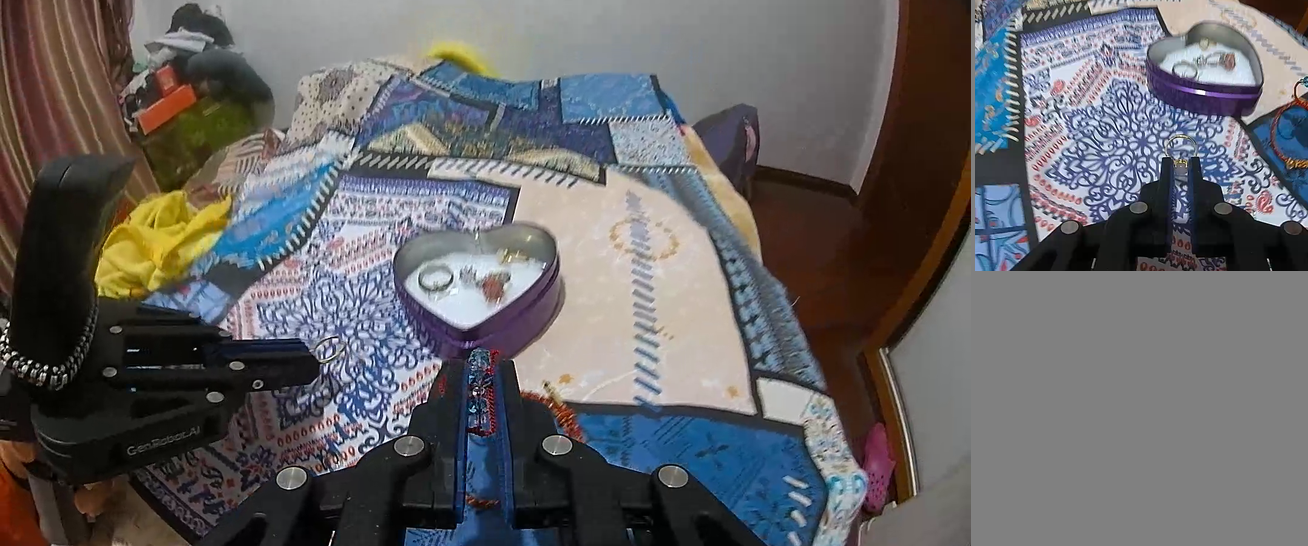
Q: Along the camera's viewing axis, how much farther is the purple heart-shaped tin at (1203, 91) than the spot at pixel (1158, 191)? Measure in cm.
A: Approximately 6.3cm
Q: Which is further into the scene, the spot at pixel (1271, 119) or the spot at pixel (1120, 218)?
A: The spot at pixel (1271, 119)
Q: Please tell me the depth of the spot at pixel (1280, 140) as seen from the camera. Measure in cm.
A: Approximately 15.3cm
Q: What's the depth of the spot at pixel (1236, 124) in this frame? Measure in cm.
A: Approximately 16.6cm
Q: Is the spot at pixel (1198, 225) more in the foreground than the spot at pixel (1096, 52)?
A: Yes
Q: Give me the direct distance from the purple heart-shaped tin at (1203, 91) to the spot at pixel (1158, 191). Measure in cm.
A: Approximately 9.2cm
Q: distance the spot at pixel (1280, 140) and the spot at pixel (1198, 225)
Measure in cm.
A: Approximately 12.3cm
